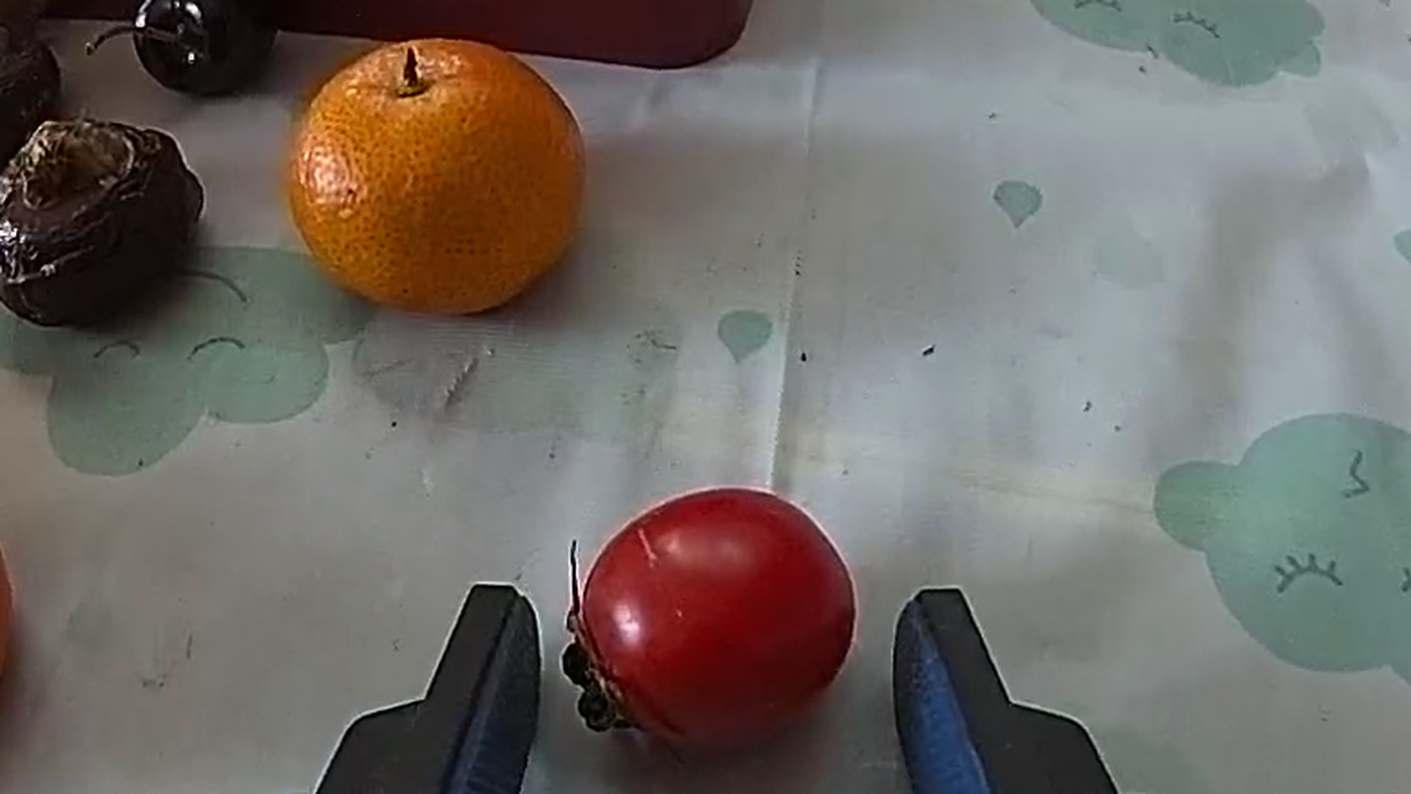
[request] Please check if the red tomato near 714,613's width goes beyond 40 millimetres.
[reply] No.
[request] What distance is the red tomato near 714,613 from the camera at? Say it as you would aloud.
[reply] One hundred six millimetres.
